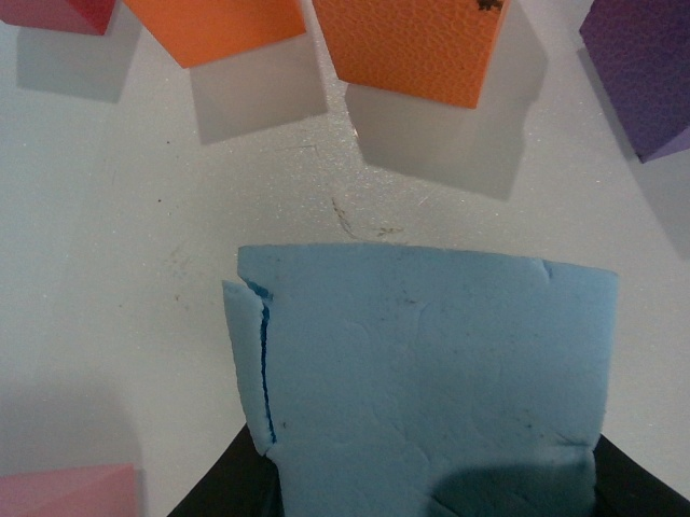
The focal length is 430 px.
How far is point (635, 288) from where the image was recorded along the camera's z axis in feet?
0.508

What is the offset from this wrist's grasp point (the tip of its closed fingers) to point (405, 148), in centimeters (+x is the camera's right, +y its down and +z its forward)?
(1.7, -7.0, 7.6)

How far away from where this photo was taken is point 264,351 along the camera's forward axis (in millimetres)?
69

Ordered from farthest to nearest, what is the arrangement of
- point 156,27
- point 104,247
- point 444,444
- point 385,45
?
point 104,247 > point 156,27 > point 385,45 > point 444,444

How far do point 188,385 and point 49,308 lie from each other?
3.14 inches

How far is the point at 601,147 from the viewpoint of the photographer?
0.533 feet

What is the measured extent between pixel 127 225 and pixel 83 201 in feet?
0.092

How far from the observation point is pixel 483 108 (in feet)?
0.566

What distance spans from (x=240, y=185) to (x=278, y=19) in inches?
2.78

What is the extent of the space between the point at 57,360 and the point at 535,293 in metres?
0.207

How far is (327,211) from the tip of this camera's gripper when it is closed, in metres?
0.091

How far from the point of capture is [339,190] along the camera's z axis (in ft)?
0.587

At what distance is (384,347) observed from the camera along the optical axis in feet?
0.211

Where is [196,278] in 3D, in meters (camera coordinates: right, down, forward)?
(-0.064, 0.006, 0.186)

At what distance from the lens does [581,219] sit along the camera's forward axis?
16.1 cm

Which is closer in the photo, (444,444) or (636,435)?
(444,444)

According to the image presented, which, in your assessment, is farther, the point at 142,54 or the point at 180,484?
the point at 142,54

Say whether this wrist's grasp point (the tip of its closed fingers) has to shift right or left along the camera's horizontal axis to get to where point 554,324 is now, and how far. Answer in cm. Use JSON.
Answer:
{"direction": "right", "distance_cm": 2.3}

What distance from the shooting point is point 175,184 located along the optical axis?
0.637 ft

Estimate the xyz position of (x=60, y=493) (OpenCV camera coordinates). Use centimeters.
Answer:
(-9.4, 7.7, 14.1)

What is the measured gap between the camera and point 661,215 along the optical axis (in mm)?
156

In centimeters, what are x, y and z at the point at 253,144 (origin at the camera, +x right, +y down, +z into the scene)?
(-4.0, -5.3, 18.9)

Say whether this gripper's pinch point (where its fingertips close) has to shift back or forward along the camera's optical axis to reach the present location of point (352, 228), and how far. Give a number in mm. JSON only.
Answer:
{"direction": "forward", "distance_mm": 75}

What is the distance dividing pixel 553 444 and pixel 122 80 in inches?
9.16

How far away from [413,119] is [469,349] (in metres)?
0.136

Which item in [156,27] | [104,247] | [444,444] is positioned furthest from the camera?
[104,247]
